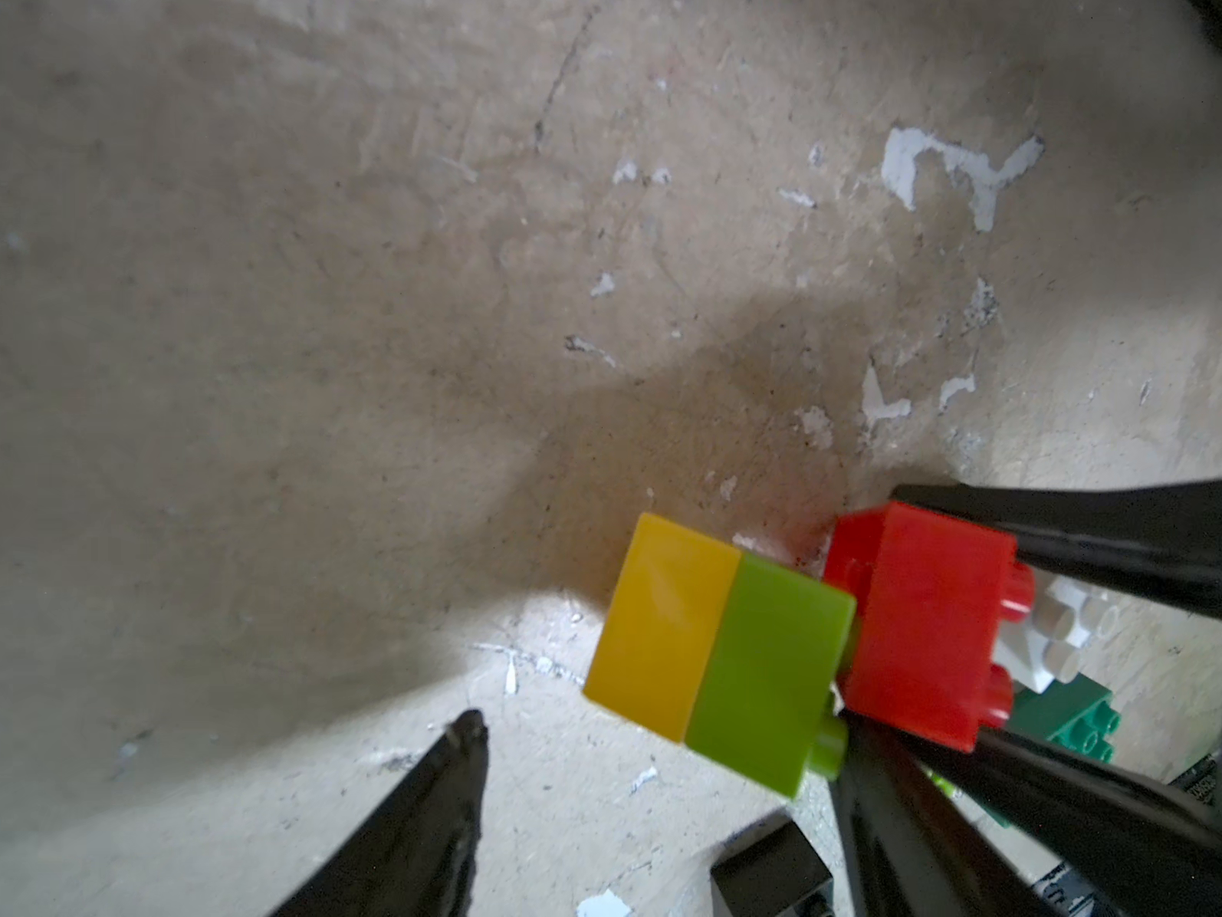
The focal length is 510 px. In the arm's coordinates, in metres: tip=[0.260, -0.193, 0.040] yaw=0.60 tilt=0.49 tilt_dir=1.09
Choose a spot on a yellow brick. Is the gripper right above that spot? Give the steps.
Yellow brick: at (678, 573)
Where the gripper would land: (614, 643)
Gap right in the image ≈ 0.001 m
Gap up in the image ≈ 0.031 m
Image right, in the arm's axes = (cos(yaw), sin(yaw)) = (cos(0.60), sin(0.60)) = (0.825, 0.565)
Image up, in the arm's axes = (-sin(yaw), cos(yaw)) = (-0.565, 0.825)
Move = gap right × image right + gap up × image up = 0.001 × (0.825, 0.565) + 0.031 × (-0.565, 0.825) = (-0.017, 0.026) m
Goal = tip + move = (0.260, -0.193) + (-0.017, 0.026) = (0.243, -0.167) m
Length of the move = √((-0.017)² + 0.026²) = 0.031 m
Lined up (within 0.02 m)? 0.031 ≥ 0.02, so no
